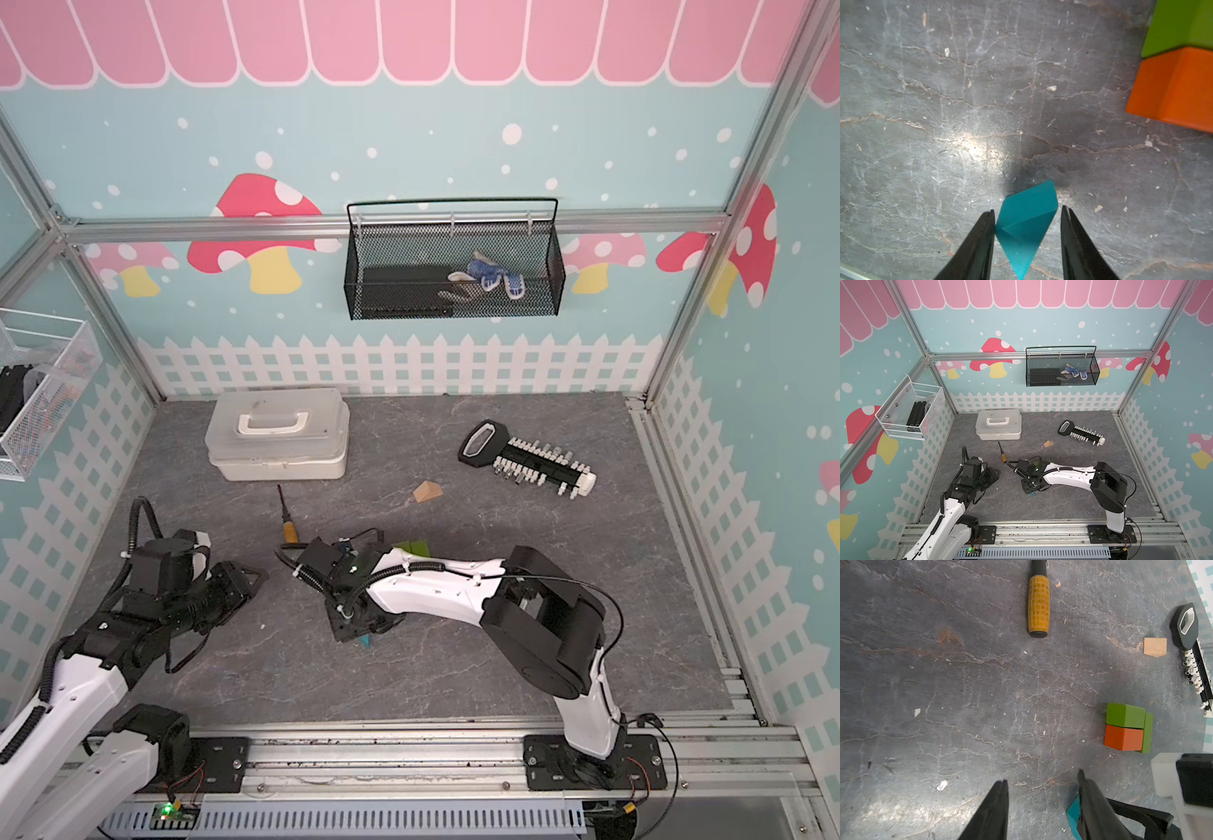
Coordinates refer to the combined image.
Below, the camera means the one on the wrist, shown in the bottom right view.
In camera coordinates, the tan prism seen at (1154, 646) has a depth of 36 cm.
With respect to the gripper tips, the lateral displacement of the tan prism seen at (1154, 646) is 21 cm right.
